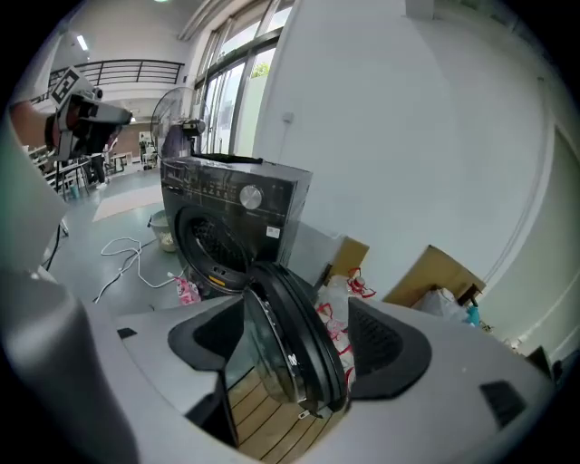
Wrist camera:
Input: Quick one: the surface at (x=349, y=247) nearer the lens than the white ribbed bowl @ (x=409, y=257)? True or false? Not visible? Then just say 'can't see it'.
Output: can't see it
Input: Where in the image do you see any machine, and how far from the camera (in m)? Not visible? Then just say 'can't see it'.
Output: (x=231, y=204), 0.384 meters
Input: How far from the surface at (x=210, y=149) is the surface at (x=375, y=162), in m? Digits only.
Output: 2.925
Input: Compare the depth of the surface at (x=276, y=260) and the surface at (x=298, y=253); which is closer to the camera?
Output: surface at (x=276, y=260)
